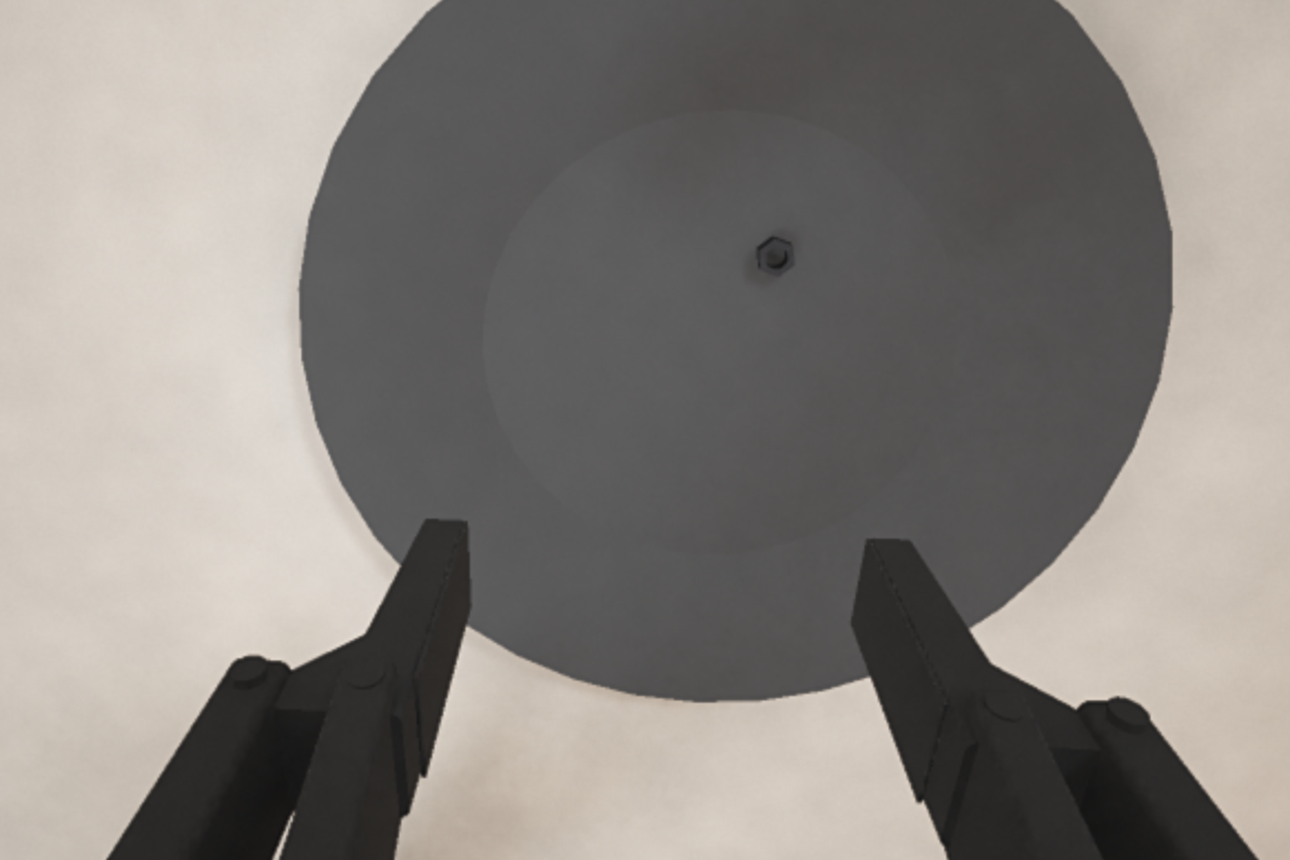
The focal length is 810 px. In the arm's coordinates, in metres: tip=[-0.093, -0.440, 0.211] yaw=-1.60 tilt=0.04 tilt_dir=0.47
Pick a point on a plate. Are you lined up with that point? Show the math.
Plate: at (641, 326)
Spot straight below the gripper: (653, 352)
Error right in the image ≈ -0.004 m
Error up in the image ≈ 0.008 m
Image right, in the arm's axes = (cos(yaw), sin(yaw)) = (cos(-1.60), sin(-1.60)) = (-0.029, -1.000)
Image up, in the arm's axes = (-sin(yaw), cos(yaw)) = (1.000, -0.029)
Move = error right × image right + error up × image up = -0.004 × (-0.029, -1.000) + 0.008 × (1.000, -0.029) = (0.008, 0.004) m
New position = tip + move = (-0.093, -0.440) + (0.008, 0.004) = (-0.085, -0.436) m
Length of the move = √(0.008² + 0.004²) = 0.009 m
Lined up (within 0.02 m)? 0.009 < 0.02, so yes
